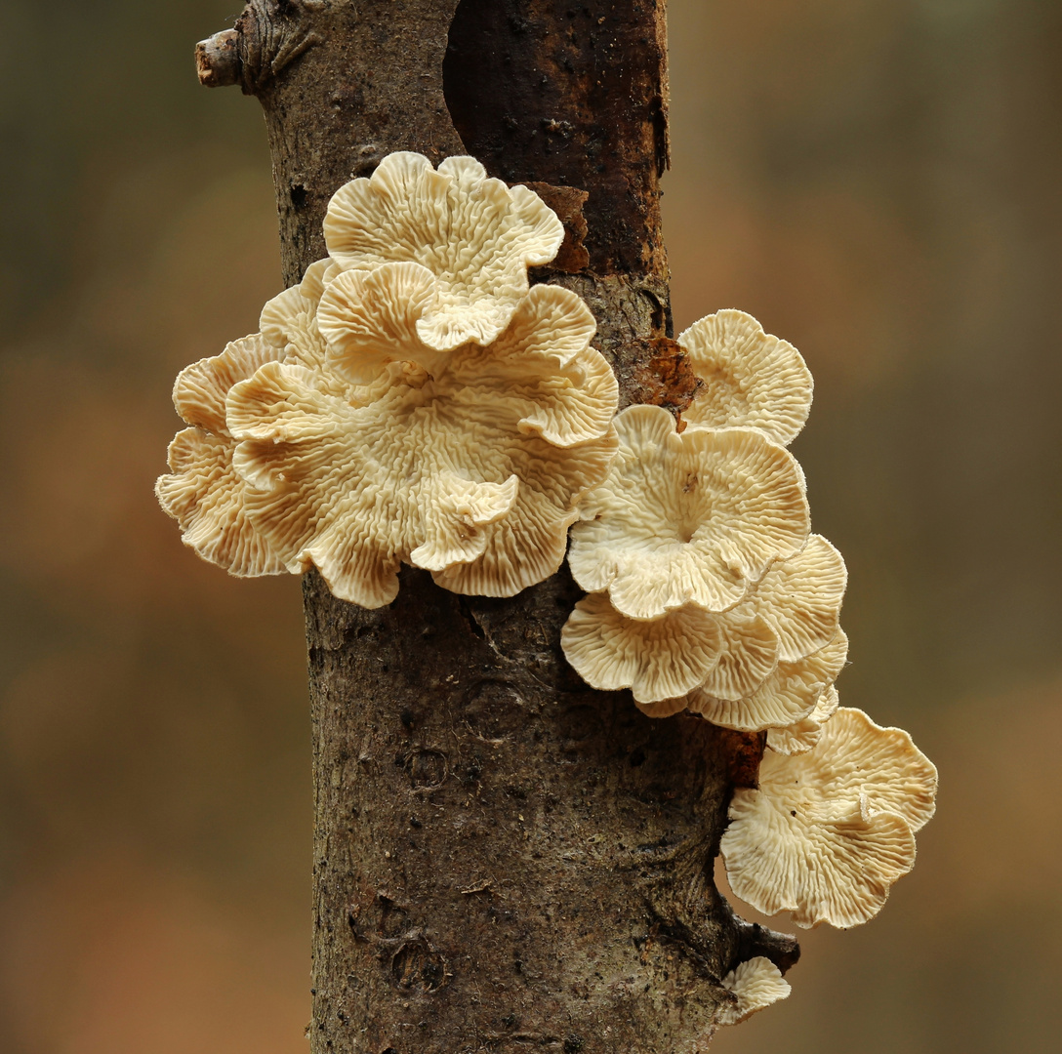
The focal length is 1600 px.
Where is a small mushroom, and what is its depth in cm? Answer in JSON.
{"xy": [427, 441], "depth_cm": 11.0}
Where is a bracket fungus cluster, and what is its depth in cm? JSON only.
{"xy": [532, 459], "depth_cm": 11.0}
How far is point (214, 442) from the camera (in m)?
0.117
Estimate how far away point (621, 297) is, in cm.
12.2
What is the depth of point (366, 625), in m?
0.116
